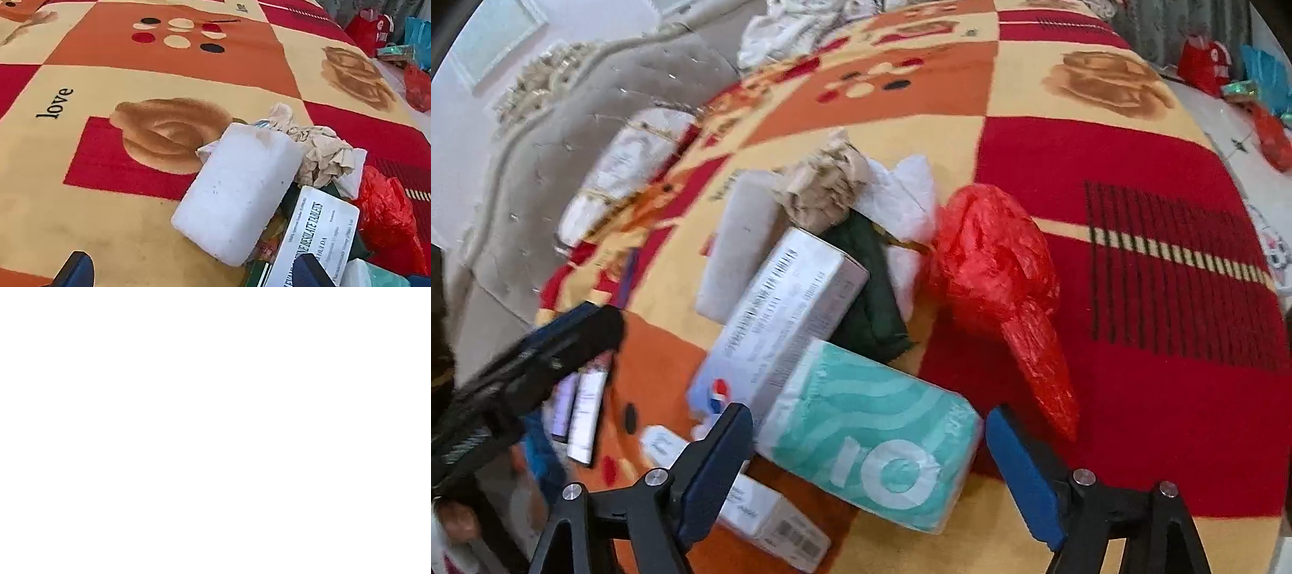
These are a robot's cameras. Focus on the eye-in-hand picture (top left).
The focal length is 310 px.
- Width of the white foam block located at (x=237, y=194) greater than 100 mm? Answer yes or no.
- no
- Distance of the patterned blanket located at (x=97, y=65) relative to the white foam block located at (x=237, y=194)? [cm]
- ~27.0 cm
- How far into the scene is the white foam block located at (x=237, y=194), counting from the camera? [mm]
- ~185 mm
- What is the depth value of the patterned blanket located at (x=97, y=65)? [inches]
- ~13.9 in
